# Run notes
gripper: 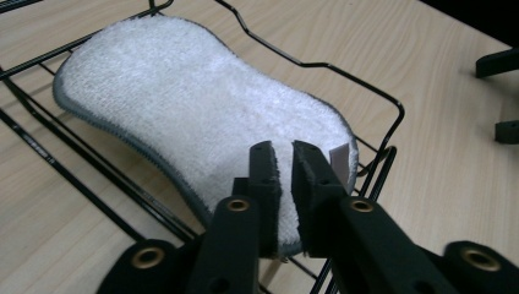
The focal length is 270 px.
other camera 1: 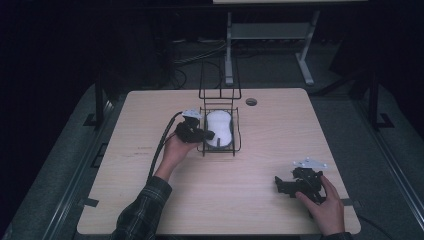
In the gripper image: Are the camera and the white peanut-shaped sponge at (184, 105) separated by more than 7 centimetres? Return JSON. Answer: {"answer": true}
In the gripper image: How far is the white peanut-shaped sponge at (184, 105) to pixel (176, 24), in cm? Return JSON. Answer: {"answer_cm": 6.3}
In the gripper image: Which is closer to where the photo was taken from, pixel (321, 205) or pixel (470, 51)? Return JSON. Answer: {"answer": "pixel (321, 205)"}
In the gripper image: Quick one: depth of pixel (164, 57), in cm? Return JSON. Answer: {"answer_cm": 14.5}
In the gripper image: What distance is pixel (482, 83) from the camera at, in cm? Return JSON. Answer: {"answer_cm": 30.1}
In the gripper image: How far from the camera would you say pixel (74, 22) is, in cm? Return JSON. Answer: {"answer_cm": 22.3}
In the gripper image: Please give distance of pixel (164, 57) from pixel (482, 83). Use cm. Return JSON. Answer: {"answer_cm": 34.5}
